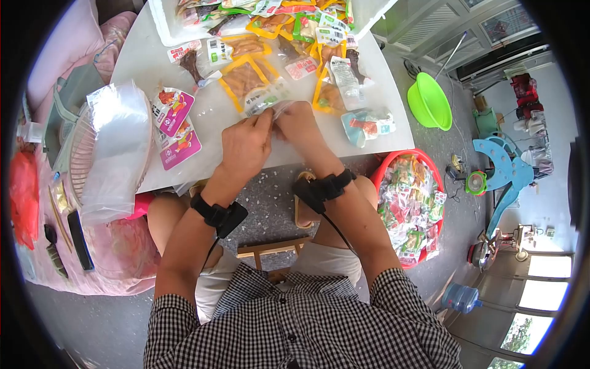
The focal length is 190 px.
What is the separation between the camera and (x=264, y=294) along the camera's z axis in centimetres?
37.7

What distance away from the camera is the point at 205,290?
0.313 m

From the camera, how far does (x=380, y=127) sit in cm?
41.0

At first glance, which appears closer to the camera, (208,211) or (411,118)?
(208,211)

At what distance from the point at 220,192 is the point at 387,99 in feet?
1.570

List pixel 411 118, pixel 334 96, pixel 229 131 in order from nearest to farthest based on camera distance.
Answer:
pixel 229 131 < pixel 334 96 < pixel 411 118

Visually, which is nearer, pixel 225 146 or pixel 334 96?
pixel 225 146

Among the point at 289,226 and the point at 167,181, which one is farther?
the point at 289,226

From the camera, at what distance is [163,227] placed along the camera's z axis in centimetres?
27.8

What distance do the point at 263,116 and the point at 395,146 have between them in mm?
352

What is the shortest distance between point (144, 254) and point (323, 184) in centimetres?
52.6

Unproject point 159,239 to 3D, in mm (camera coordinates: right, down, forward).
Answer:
(-262, 105, 281)

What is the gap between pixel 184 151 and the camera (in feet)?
0.923

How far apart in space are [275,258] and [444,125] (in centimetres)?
149.4

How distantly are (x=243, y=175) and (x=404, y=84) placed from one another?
1.491 meters

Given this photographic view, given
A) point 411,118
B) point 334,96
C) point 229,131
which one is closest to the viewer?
point 229,131

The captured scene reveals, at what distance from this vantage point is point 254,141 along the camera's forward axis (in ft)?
0.829

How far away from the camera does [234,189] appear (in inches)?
10.93

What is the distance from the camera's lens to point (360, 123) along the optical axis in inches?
15.02

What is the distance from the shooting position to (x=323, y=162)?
11.06 inches

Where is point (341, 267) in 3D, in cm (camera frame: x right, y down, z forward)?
(10.2, 18.7, 38.9)

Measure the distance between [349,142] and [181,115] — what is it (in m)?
0.336

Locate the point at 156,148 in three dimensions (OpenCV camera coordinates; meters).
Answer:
(-0.257, -0.067, 0.272)
